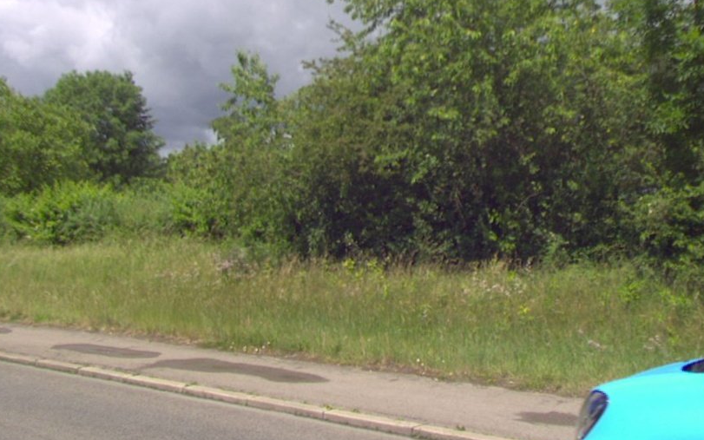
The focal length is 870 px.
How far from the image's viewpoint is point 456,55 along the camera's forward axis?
14783 mm

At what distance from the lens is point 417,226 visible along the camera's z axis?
16.7 m

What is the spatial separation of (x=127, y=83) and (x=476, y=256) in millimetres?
63154

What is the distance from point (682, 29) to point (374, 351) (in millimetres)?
6240

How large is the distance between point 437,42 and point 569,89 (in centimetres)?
456

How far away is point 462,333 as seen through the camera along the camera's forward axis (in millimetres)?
11208

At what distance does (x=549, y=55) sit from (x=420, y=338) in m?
5.84

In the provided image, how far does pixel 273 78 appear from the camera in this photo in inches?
718

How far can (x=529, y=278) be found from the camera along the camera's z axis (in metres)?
13.3

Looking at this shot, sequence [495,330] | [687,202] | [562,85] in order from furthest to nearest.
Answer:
[562,85] > [687,202] > [495,330]

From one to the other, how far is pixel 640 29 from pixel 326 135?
5.76 meters

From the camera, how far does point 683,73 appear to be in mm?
12104

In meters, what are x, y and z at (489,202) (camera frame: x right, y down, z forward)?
(2.48, -0.31, 15.51)

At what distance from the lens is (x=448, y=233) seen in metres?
15.1

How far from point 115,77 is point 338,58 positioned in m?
54.9

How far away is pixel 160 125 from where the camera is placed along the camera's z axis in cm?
7388

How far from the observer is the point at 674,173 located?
12.4 m

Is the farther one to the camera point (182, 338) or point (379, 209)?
point (379, 209)

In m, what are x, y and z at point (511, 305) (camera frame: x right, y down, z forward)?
(2.33, 1.20, 12.62)

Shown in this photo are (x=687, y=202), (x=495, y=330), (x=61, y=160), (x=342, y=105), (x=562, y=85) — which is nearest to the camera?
(x=495, y=330)

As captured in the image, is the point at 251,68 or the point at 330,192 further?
the point at 251,68

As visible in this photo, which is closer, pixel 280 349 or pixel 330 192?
pixel 280 349

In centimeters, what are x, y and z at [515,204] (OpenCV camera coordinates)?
(294, -27, 1550)
